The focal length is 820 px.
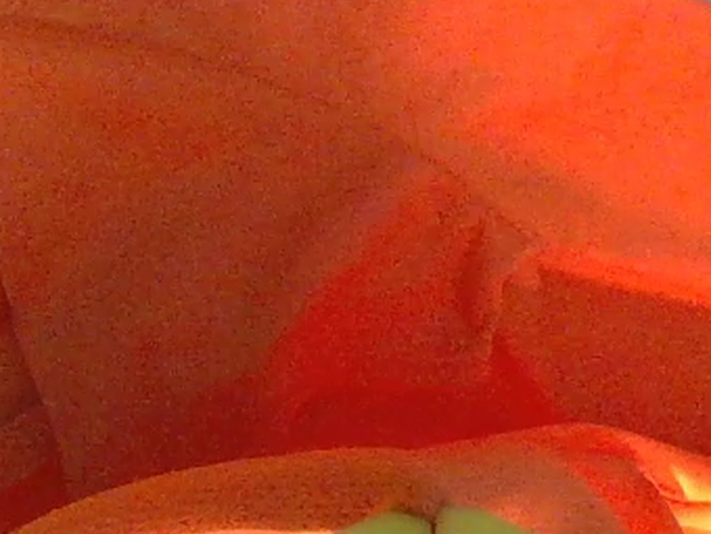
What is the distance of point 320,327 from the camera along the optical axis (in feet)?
0.762

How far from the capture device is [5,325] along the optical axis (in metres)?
0.213

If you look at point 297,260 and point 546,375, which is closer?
point 297,260

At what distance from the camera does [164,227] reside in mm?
219

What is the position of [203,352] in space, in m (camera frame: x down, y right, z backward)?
(0.023, -0.040, -0.220)

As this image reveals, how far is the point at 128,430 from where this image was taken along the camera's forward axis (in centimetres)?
21.5

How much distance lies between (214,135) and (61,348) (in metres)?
0.068

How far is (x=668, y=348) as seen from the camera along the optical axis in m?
0.313

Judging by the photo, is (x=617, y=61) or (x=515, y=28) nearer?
(x=515, y=28)

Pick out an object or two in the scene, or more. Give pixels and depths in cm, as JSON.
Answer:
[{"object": "cloth", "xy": [377, 216], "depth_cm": 24.1}]

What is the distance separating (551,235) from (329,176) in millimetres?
89

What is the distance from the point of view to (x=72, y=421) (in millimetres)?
213

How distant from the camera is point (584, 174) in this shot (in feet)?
0.939

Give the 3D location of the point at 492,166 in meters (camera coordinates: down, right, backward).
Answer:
(-0.034, 0.046, -0.269)

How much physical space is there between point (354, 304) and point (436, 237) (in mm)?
36

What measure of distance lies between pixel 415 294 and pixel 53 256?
102mm

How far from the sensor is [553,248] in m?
0.283

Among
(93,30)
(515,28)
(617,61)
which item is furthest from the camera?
(617,61)
